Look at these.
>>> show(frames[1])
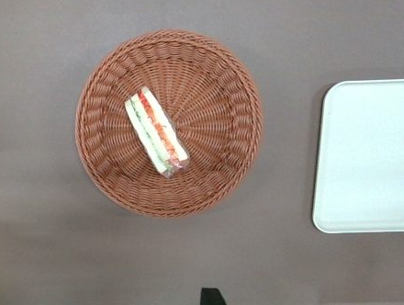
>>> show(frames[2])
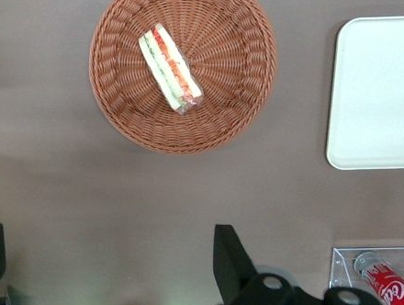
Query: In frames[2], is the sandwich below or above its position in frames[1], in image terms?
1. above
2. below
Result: 1.
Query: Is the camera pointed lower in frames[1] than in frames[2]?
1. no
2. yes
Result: 1.
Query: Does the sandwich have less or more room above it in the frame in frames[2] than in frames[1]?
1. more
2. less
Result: 2.
